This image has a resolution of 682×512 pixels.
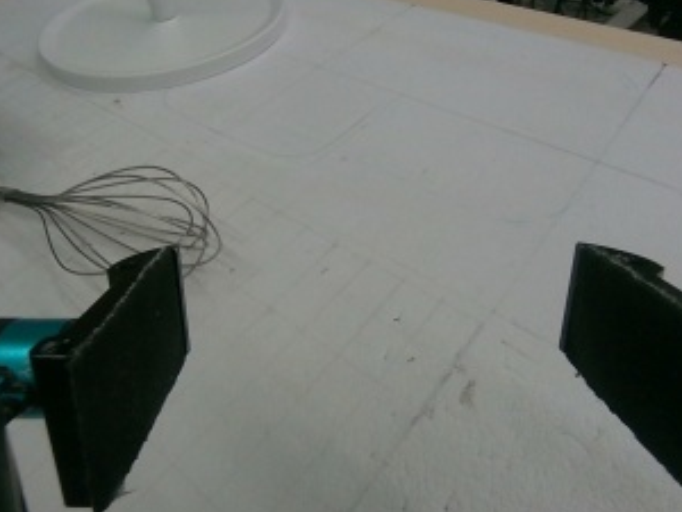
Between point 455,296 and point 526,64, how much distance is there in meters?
0.215

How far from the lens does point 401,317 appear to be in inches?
8.32

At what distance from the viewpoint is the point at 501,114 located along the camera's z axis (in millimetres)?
308

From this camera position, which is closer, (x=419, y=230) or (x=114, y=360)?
(x=114, y=360)

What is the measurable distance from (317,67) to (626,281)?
1.045ft

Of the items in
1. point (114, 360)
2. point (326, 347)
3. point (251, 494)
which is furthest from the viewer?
point (326, 347)

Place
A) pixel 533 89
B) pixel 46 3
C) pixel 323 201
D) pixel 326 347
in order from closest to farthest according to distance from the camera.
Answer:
pixel 326 347 → pixel 323 201 → pixel 533 89 → pixel 46 3

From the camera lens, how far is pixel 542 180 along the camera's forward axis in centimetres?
26.5

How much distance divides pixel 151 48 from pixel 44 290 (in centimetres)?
23.0

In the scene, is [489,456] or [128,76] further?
[128,76]

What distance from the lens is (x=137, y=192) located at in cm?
27.6

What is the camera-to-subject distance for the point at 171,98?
0.343 metres

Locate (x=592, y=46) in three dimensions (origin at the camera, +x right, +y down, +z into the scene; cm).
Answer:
(18.1, -15.1, 36.0)

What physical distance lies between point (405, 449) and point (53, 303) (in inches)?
6.71

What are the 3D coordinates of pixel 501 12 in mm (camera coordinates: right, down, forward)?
(131, -200, 408)

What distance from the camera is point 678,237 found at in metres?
0.234

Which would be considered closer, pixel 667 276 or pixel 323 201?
pixel 667 276

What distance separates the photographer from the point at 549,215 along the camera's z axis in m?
0.248

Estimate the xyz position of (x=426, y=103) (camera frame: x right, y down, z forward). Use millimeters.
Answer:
(55, -99, 321)

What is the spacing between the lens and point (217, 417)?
185 millimetres

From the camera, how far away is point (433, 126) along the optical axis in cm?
30.4

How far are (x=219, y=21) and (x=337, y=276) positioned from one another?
0.939 ft

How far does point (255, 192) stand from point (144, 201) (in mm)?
63
